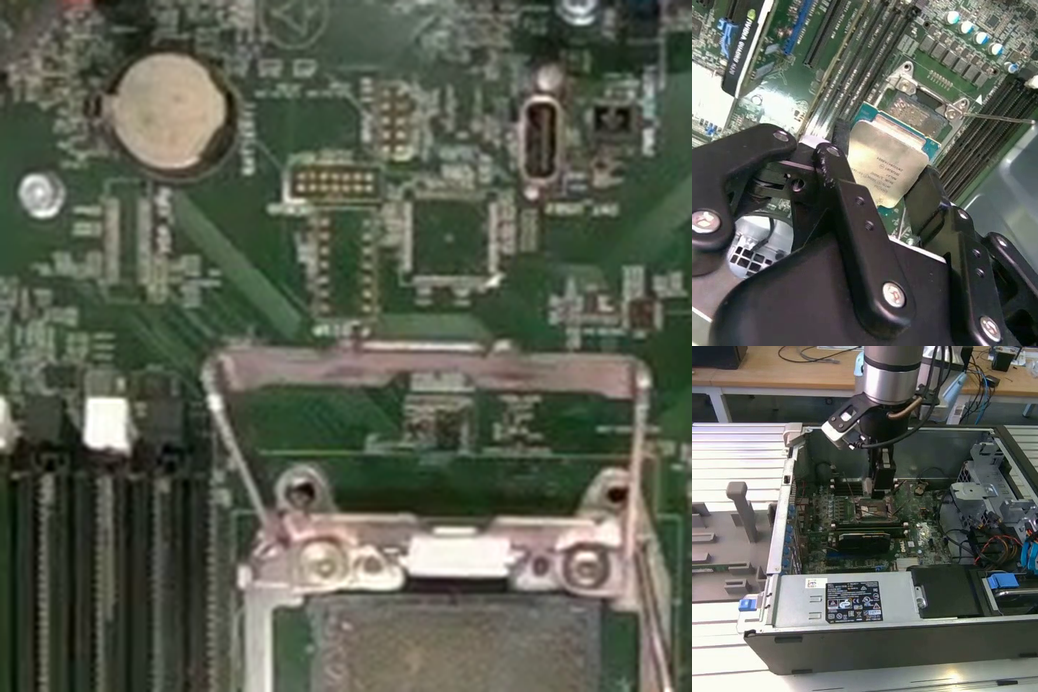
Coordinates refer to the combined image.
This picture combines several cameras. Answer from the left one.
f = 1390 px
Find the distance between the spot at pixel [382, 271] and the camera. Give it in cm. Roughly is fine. Looks like 25 cm.
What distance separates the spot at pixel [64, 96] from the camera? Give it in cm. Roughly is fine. I'd say 26 cm.
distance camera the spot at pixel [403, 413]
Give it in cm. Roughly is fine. Depth: 25 cm.
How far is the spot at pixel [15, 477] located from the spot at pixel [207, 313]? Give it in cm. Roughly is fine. Around 4 cm.
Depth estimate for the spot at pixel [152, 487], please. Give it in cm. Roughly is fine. Maybe 26 cm.
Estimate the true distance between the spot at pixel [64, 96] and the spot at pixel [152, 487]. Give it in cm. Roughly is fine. approx 7 cm
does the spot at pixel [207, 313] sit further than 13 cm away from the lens yes
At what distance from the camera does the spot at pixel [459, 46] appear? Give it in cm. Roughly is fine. Around 25 cm.
